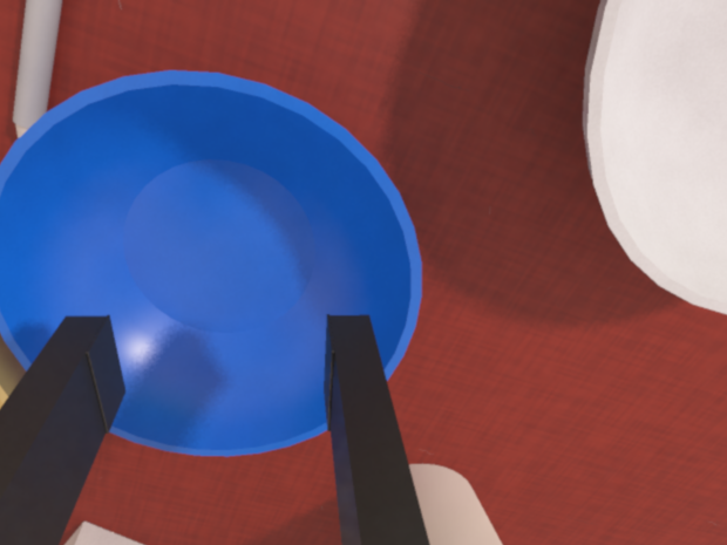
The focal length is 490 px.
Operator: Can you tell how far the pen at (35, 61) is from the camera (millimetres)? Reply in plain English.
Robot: The camera is separated from the pen at (35, 61) by 137 mm.
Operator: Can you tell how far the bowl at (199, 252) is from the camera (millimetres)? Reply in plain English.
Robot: The camera is separated from the bowl at (199, 252) by 171 mm.
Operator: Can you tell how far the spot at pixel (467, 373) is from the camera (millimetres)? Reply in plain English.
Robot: The camera is separated from the spot at pixel (467, 373) by 204 mm.
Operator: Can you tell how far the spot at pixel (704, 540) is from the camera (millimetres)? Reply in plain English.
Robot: The camera is separated from the spot at pixel (704, 540) by 261 mm.
